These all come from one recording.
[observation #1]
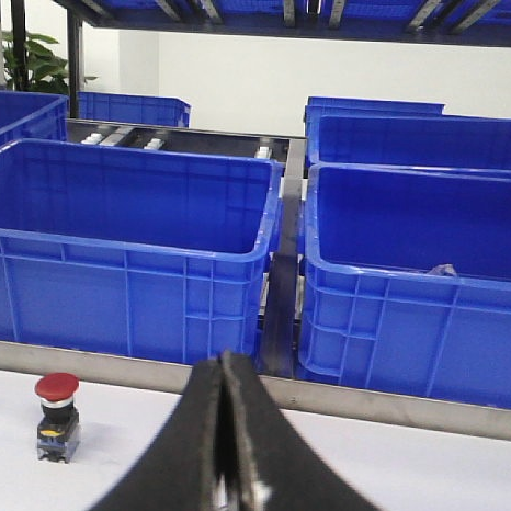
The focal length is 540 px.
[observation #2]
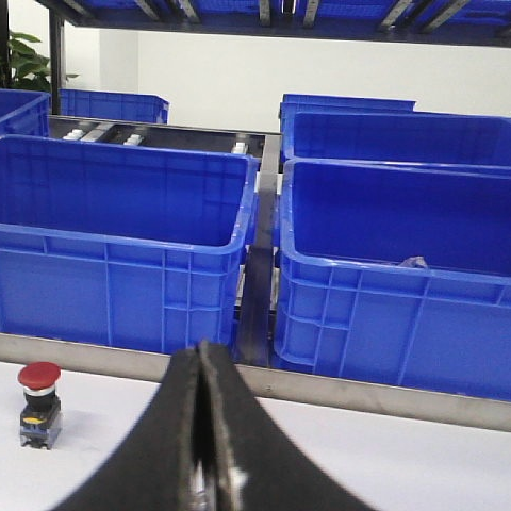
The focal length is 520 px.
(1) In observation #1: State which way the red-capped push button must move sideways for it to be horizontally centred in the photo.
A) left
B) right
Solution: B
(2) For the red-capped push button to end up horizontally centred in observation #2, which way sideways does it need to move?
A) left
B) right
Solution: B
